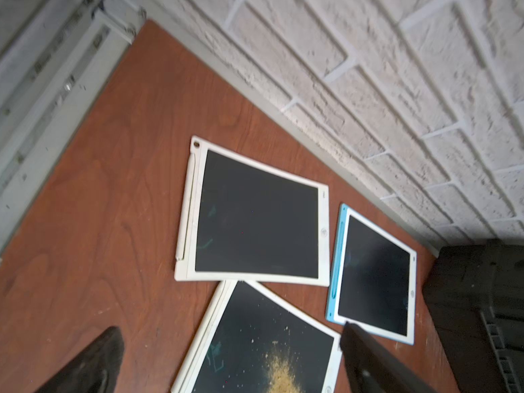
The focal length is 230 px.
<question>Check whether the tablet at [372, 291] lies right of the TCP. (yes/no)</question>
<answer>Yes</answer>
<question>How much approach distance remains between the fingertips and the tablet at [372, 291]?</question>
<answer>0.249 metres</answer>
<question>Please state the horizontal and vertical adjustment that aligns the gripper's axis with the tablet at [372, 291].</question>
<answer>Right 0.262 metres and down 0.242 metres</answer>
